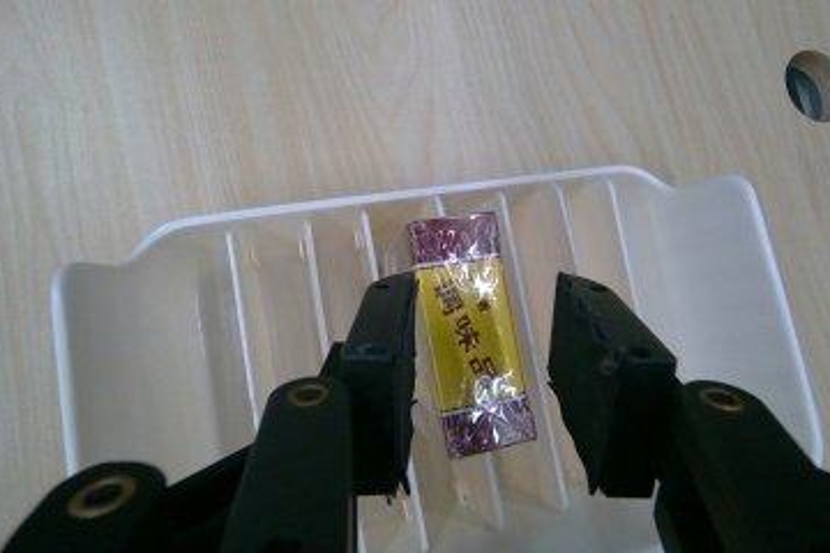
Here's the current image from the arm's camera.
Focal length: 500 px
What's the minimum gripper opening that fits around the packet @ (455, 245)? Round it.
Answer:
2 centimeters
